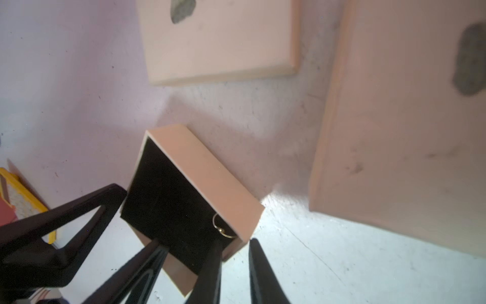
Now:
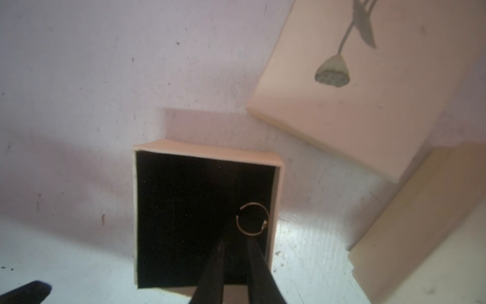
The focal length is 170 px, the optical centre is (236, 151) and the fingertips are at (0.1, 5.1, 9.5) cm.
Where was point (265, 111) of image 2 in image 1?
[159, 77]
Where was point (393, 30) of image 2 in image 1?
out of view
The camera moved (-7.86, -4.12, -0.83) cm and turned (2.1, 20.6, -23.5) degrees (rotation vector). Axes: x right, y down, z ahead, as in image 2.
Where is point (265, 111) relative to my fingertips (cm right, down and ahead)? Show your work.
Match in image 1: (159, 77)
Lens distortion: small
Without the rotation = (159, 77) rotated by (-2.1, -20.6, 23.5) degrees = (120, 25)
Parallax in x = 120 - 265 = -145 px
Pixels from centre = 120 - 236 = -116 px
Depth = (focal length * move right - pixels from centre * move ahead) / parallax = (170 * (-7.86) - (-116) * (-0.83)) / (-145) = (-1336.2 - 96.28) / (-145) = -1432.48 / (-145) = 9.9 cm
Right of the camera = (x - centre x) * depth / focal length = (265 - 236) * 9.9 / 170 = 1.7 cm
Down from the camera = (y - centre y) * depth / focal length = (111 - 151) * 9.9 / 170 = -2.3 cm
From the fingertips = (right, down, depth) - fingertips = (1.7, -2.3, 9.9) - (0.1, 5.1, 9.5) = (1.6, -7.4, 0.4) cm
If I closed now, would that point be between the fingertips? no
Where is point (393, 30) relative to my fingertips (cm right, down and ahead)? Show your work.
Match in image 1: out of view, so can't triangulate
Estimated depth: about 8.4 cm
Right of the camera: about 7.8 cm
Down from the camera: about -5.6 cm
From the fingertips = (right, down, depth) - fingertips = (7.8, -5.6, 8.4) - (0.1, 5.1, 9.5) = (7.7, -10.7, -1.1) cm
If I closed now, would that point be between the fingertips? no
